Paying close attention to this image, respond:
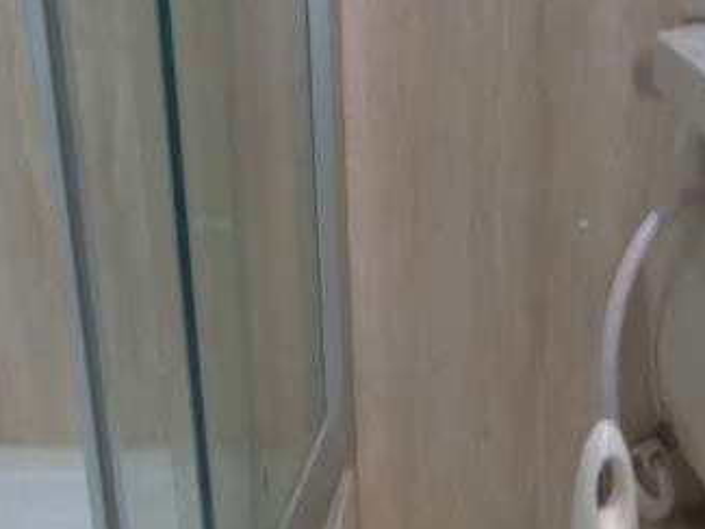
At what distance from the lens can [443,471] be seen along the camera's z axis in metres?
0.916

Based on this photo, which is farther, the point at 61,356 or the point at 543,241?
the point at 61,356

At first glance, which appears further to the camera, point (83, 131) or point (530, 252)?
point (530, 252)

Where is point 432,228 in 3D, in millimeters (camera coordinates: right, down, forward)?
(106, -34, 905)

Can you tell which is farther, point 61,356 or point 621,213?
point 61,356

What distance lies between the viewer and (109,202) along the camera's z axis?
0.445 metres

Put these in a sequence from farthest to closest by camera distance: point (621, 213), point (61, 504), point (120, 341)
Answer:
point (61, 504)
point (621, 213)
point (120, 341)

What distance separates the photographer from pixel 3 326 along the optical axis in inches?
38.85

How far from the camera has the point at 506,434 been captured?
90.3 centimetres

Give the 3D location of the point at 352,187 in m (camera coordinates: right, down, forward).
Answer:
(0.005, -0.072, 0.929)

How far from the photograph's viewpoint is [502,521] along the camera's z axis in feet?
3.025

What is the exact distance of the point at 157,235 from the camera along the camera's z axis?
0.465 m

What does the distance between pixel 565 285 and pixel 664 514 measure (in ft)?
0.806

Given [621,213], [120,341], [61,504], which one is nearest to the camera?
[120,341]

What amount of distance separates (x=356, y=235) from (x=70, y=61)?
53.9 cm

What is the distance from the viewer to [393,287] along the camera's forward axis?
924mm

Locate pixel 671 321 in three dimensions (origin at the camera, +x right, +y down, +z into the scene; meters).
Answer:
(0.310, 0.040, 0.643)

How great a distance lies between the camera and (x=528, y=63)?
850 mm

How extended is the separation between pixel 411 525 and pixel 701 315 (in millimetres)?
489

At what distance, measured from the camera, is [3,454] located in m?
1.003

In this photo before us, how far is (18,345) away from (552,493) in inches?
27.94

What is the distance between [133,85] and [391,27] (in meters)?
0.482

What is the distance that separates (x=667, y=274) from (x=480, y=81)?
1.036ft
